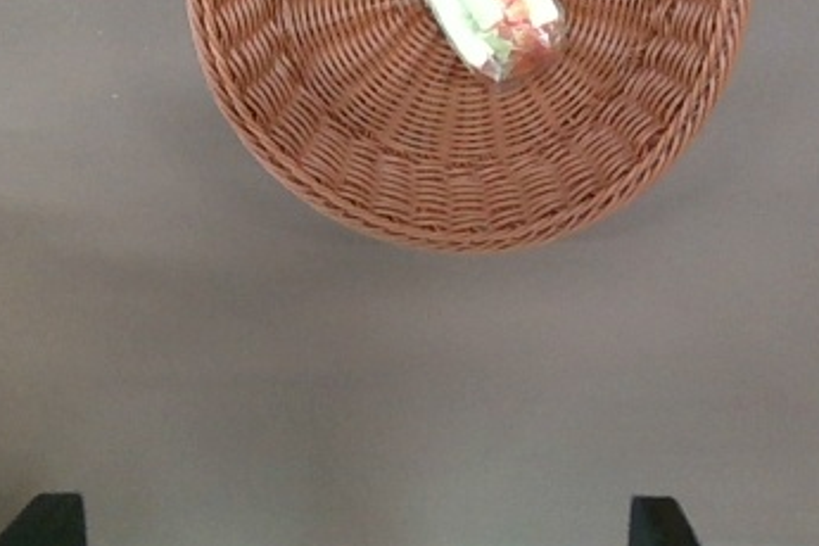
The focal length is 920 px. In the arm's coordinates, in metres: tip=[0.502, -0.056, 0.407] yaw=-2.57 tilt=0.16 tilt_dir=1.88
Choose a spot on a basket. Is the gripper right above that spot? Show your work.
Basket: at (335, 72)
Where the gripper would land: (436, 93)
Gap right in the image ≈ -0.058 m
Gap up in the image ≈ 0.011 m
Image right, in the arm's axes = (cos(yaw), sin(yaw)) = (cos(-2.57), sin(-2.57)) = (-0.841, -0.541)
Image up, in the arm's axes = (-sin(yaw), cos(yaw)) = (0.541, -0.841)
Move = gap right × image right + gap up × image up = -0.058 × (-0.841, -0.541) + 0.011 × (0.541, -0.841) = (0.055, 0.022) m
Target = tip + move = (0.502, -0.056) + (0.055, 0.022) = (0.557, -0.034) m
Distance to move = √(0.055² + 0.022²) = 0.059 m
Lined up (within 0.02 m)? 0.059 ≥ 0.02, so no
